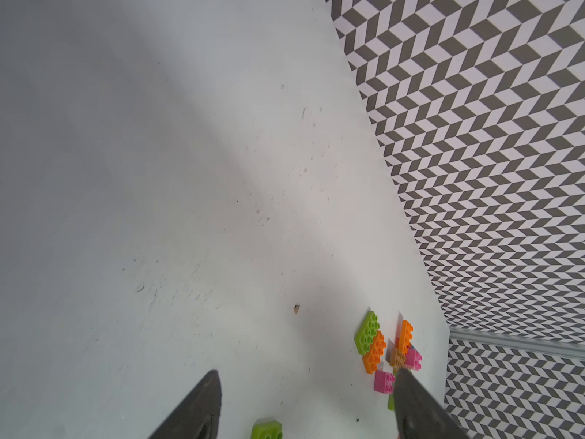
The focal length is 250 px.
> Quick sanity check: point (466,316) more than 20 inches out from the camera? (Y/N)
Y.
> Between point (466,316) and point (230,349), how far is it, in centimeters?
Roughly 91.2 centimeters in a straight line.
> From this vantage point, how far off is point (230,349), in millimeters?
Its depth is about 219 millimeters.
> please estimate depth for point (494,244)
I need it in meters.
I'd say 0.582 meters.
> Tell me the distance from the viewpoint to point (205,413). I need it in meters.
Close to 0.075 meters.
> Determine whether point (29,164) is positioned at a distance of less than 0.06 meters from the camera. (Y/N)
N.
